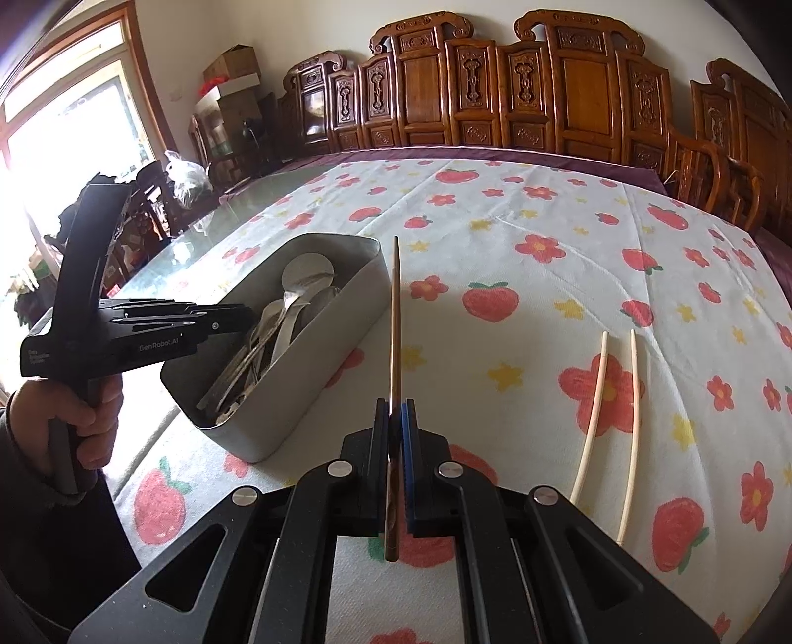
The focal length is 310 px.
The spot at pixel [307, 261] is 3 cm above the table.
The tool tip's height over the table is 6 cm.
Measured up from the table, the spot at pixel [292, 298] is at 3 cm.
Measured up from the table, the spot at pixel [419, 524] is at 10 cm.
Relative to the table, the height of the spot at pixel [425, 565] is 0 cm.
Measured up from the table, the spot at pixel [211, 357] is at 2 cm.
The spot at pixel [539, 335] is 0 cm above the table.
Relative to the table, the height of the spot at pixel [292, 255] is 4 cm.
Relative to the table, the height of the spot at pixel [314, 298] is 3 cm.
